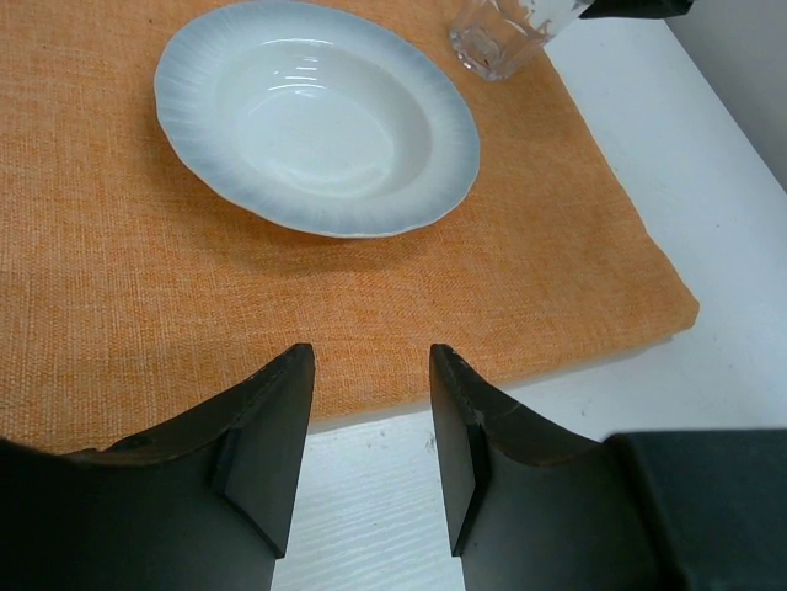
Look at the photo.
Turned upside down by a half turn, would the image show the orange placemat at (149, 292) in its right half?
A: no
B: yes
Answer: B
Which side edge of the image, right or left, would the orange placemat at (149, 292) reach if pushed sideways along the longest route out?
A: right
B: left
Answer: A
